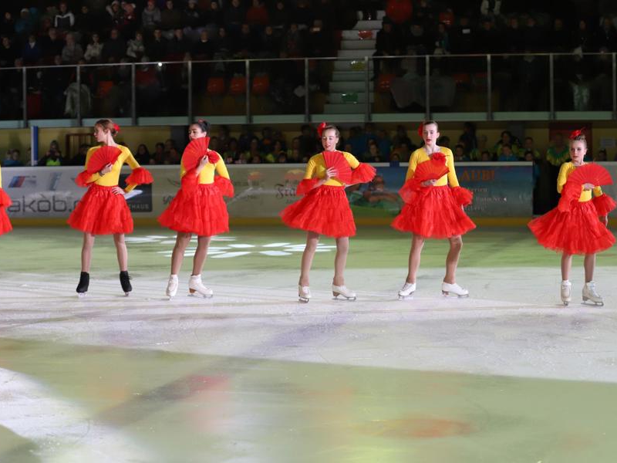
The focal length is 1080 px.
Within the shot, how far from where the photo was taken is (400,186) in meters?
19.4

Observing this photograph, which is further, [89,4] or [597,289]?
[89,4]

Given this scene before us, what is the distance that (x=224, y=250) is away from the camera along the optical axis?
565 inches

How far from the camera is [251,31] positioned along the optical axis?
21555 millimetres

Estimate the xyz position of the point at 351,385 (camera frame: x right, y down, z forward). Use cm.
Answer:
(23, 82, 572)

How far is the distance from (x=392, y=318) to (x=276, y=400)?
292 centimetres

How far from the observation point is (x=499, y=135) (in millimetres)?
21273

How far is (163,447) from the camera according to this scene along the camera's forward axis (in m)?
4.50

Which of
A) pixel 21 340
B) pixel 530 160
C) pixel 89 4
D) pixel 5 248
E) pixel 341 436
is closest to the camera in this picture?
pixel 341 436

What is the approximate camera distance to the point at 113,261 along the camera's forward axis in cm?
1285

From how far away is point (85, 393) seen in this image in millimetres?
5519

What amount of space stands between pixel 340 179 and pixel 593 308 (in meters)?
2.30

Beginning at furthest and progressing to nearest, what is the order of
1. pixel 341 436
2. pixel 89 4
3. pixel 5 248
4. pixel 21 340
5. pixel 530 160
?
pixel 89 4 → pixel 530 160 → pixel 5 248 → pixel 21 340 → pixel 341 436

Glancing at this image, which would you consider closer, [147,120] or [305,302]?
[305,302]

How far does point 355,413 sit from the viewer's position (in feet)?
16.7

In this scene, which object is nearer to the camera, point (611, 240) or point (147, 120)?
point (611, 240)

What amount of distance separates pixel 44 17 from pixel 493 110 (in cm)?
1050

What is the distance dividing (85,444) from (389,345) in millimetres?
2838

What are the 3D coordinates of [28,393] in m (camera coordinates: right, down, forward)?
(-1.43, 0.83, 5.53)

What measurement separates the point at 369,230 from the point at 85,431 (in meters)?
13.8

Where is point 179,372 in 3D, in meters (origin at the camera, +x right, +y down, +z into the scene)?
(-0.73, 0.80, 6.11)

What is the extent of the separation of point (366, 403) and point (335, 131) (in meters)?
4.06

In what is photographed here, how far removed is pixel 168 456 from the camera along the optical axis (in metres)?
4.36
